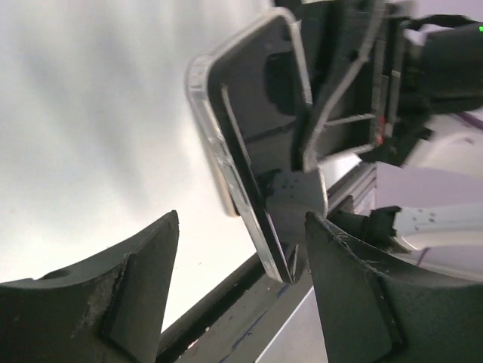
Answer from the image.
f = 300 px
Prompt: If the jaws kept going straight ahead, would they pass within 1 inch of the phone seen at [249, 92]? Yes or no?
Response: no

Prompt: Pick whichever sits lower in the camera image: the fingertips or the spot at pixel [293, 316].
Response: the spot at pixel [293, 316]

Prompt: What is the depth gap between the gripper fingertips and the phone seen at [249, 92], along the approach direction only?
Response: ~1.3 inches

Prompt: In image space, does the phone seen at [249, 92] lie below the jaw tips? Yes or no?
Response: no

